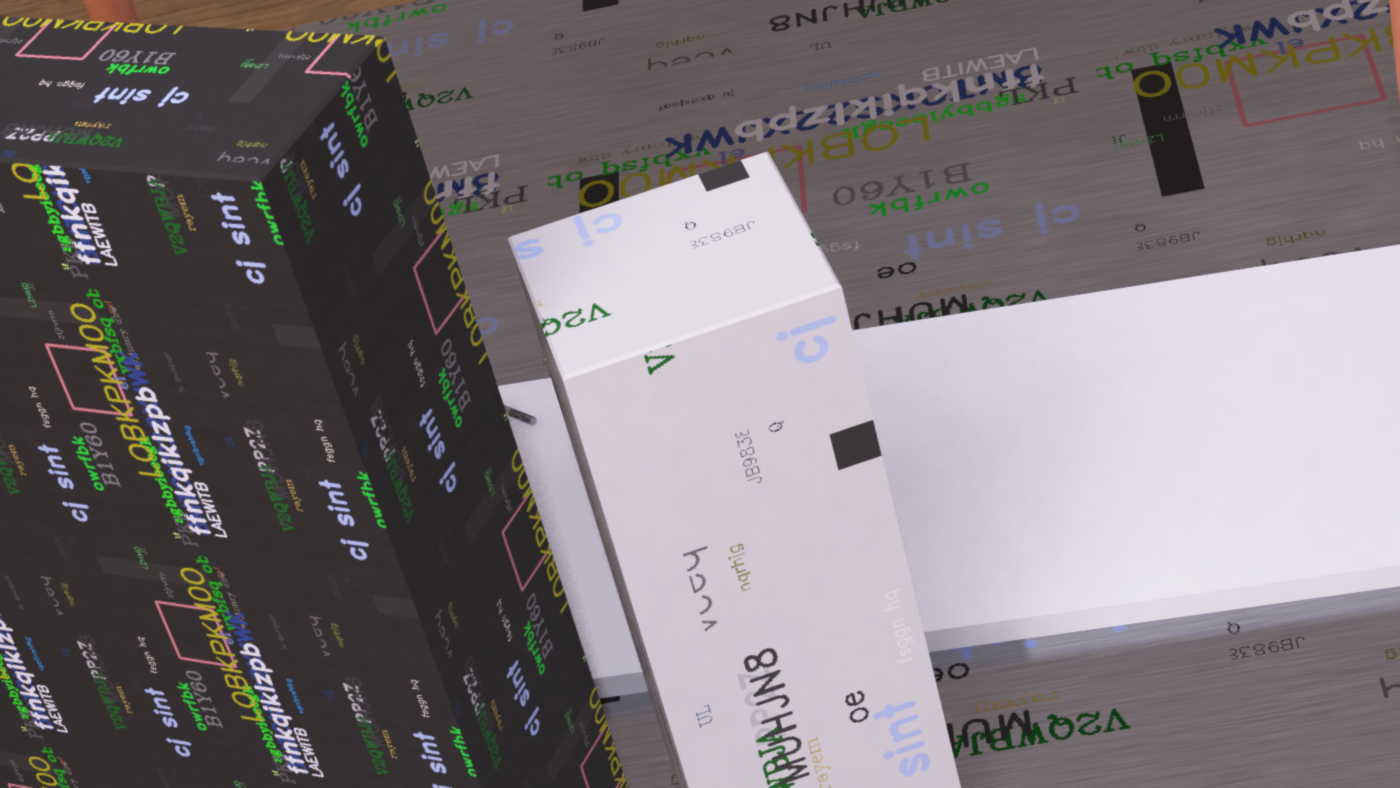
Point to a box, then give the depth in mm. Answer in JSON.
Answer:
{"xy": [738, 485], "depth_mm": 801}

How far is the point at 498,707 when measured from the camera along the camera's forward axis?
782 mm

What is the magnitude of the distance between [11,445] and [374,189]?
0.123 metres

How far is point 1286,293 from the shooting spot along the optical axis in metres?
1.034

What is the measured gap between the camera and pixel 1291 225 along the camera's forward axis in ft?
3.530

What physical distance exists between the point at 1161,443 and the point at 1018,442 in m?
0.045

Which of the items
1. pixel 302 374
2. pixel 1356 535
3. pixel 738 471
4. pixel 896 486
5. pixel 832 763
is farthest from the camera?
pixel 896 486

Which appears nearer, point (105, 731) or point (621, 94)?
point (105, 731)

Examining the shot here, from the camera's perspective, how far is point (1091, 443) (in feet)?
3.267

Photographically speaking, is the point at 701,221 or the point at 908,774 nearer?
the point at 701,221

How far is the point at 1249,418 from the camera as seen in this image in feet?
3.244

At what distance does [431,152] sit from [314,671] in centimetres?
48.5

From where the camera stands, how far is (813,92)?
120.7 cm

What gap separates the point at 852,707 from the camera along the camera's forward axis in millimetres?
851

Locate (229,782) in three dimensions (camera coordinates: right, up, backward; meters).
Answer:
(-0.120, -0.099, -0.822)

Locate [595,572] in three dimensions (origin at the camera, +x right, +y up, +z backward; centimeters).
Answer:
(-3.2, -5.5, -99.9)

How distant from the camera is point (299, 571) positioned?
752 mm

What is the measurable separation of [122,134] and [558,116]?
1.780 feet
